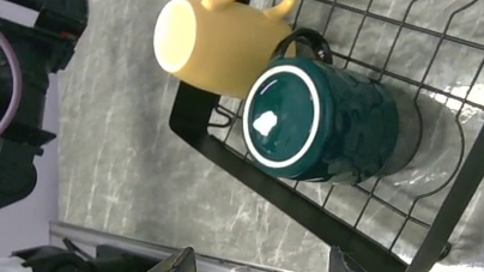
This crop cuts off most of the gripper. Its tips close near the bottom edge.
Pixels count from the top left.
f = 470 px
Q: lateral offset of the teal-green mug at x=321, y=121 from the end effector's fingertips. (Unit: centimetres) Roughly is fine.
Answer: Maybe 3 centimetres to the right.
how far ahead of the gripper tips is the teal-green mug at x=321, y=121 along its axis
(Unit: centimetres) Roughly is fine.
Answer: That'd be 15 centimetres.
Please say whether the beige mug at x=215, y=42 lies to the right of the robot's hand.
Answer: No
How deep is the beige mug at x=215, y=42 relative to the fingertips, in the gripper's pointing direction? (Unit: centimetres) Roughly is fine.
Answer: 25 centimetres from the fingertips.
